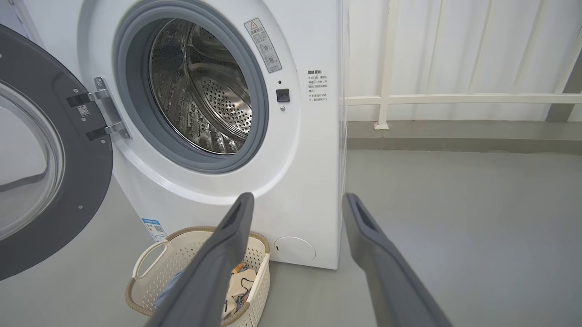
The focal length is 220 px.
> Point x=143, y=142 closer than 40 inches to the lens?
yep
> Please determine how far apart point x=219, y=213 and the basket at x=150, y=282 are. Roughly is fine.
Around 21 centimeters, point to point.
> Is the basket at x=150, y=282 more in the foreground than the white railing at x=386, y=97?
yep
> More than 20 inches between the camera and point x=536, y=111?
yep
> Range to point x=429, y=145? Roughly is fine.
Maybe 106 centimeters.
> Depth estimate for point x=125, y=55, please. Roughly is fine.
Close to 40 centimeters.
